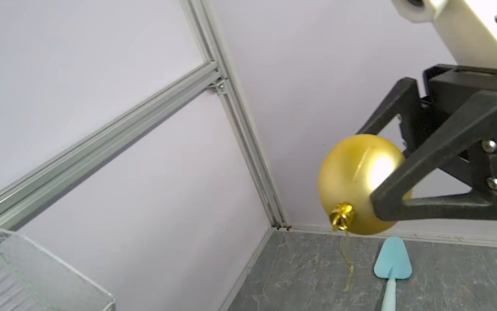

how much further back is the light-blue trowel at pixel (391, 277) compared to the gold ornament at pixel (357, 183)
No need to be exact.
roughly 16 inches
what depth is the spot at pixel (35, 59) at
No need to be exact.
roughly 19 inches
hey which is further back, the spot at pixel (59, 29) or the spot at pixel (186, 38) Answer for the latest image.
the spot at pixel (186, 38)
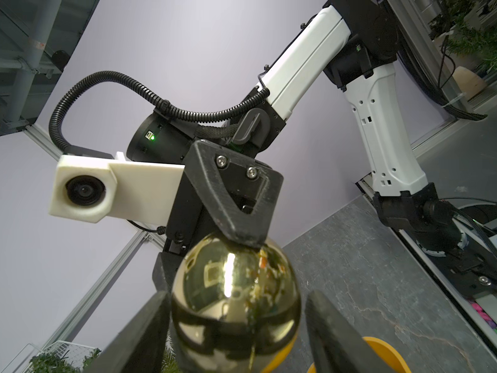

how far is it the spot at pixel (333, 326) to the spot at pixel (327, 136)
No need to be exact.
roughly 26 inches
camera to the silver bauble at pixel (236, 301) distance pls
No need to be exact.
roughly 3 inches
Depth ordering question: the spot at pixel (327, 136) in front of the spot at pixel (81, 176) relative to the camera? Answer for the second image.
no
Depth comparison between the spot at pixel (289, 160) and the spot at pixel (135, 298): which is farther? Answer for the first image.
the spot at pixel (289, 160)
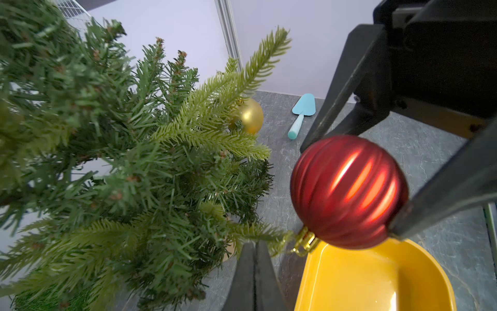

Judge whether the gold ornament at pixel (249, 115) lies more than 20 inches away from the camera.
no
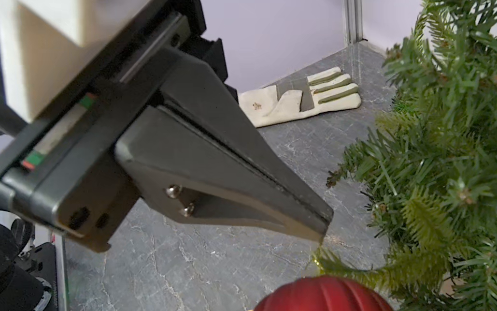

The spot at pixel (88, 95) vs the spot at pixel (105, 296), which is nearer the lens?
the spot at pixel (88, 95)
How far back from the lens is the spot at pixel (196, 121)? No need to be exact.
roughly 5 inches
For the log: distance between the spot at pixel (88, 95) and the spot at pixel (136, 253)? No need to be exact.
roughly 18 inches
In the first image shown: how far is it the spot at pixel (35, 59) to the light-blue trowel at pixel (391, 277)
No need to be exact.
roughly 25 inches
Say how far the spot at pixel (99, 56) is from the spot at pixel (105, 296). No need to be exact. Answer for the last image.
roughly 17 inches
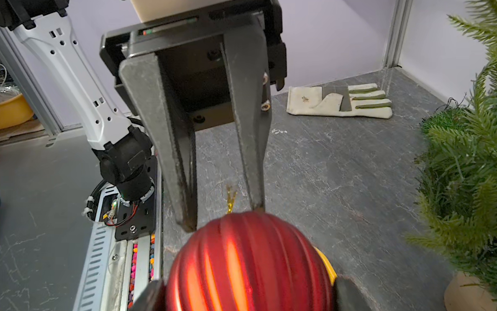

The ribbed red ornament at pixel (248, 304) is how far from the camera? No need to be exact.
roughly 3 inches
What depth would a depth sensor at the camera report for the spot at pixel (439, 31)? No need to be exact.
roughly 28 inches
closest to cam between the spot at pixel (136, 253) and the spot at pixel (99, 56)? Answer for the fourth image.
the spot at pixel (99, 56)
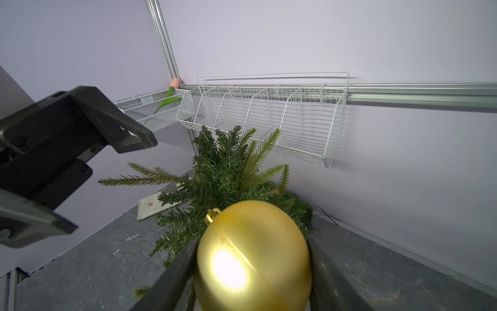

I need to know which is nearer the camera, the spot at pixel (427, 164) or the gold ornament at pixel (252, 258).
the gold ornament at pixel (252, 258)
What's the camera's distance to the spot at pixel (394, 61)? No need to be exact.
roughly 13 inches
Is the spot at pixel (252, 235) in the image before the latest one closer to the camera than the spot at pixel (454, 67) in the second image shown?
yes
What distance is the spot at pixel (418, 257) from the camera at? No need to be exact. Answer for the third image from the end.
roughly 6 inches
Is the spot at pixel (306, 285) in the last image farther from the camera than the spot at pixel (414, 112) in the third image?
no
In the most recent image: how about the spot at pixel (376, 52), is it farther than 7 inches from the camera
yes
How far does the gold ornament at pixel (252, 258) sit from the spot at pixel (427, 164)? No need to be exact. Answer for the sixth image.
roughly 18 inches
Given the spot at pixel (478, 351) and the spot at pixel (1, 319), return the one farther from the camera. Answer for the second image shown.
the spot at pixel (1, 319)
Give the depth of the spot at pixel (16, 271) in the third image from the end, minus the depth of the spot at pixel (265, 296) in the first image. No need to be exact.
-8 inches
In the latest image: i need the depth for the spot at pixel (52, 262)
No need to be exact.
roughly 23 inches
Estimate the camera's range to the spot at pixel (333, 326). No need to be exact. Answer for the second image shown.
roughly 3 inches
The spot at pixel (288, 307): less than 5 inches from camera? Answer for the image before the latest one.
yes
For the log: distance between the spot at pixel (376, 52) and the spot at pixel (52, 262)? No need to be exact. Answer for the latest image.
roughly 42 inches
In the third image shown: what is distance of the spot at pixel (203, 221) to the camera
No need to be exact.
roughly 5 inches
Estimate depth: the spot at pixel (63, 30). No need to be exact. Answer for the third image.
roughly 4 inches
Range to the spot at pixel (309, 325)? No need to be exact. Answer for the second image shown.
roughly 4 inches
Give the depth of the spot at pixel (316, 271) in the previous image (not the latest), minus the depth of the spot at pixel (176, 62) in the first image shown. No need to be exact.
-22 inches
